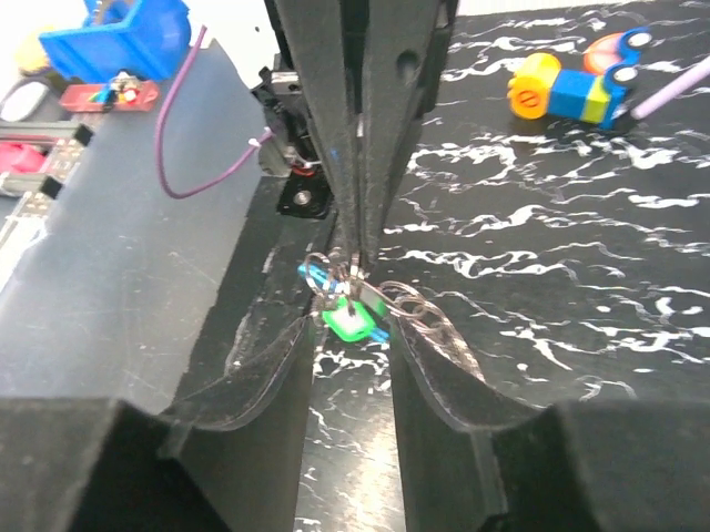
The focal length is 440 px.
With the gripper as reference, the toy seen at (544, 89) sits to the right.
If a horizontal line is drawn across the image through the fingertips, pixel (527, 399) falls below it.
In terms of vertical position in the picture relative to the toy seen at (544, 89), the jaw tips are further down.
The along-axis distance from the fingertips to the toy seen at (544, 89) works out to 36.0 cm.
